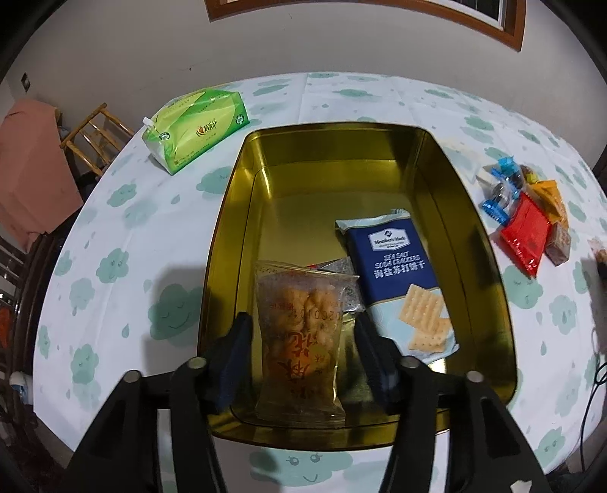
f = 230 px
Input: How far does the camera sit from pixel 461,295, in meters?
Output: 0.149
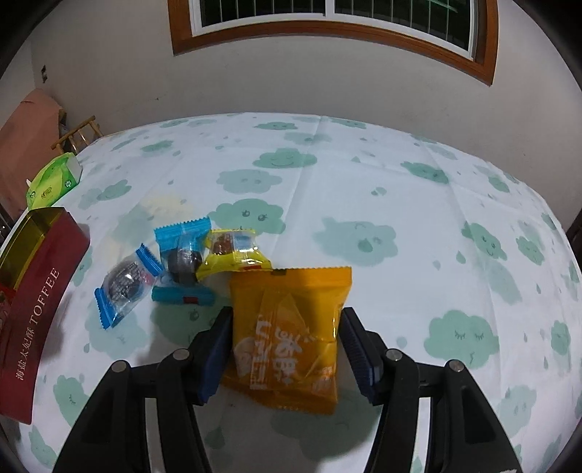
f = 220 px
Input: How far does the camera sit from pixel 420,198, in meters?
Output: 0.196
